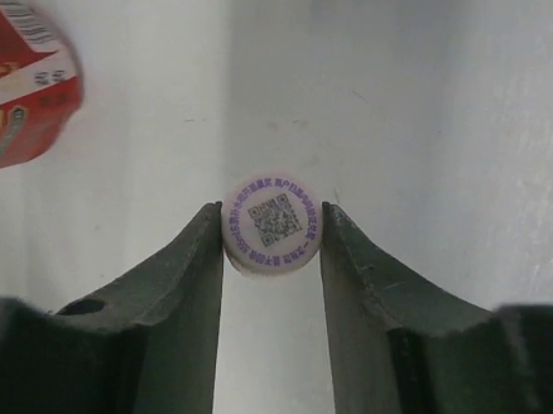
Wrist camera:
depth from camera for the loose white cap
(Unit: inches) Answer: It's about 5.2in away.
